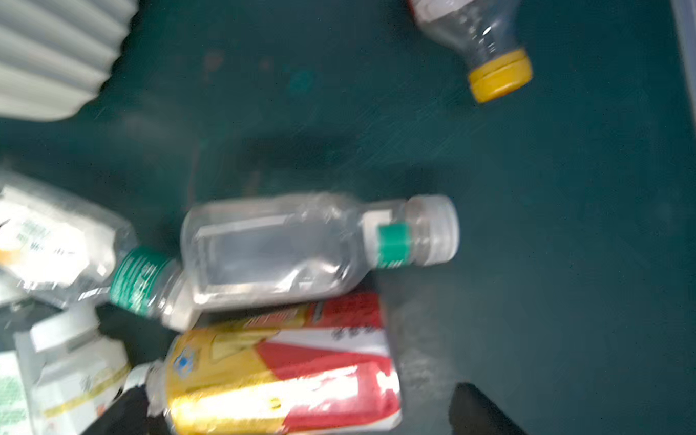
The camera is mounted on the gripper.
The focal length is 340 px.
The distance between the lens and the gold-and-red bottle at pixel (278,376) is 19 cm.
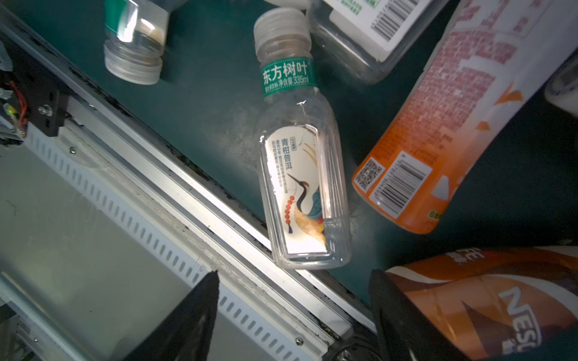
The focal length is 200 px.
The distance between the lens and point (108,293) is 31 cm.
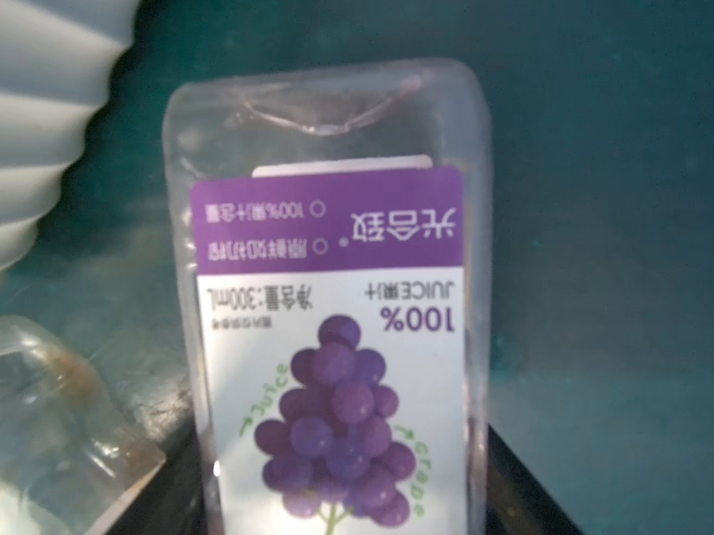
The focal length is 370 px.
The distance between the lens and the grape bottle at pixel (333,326) is 7 cm.
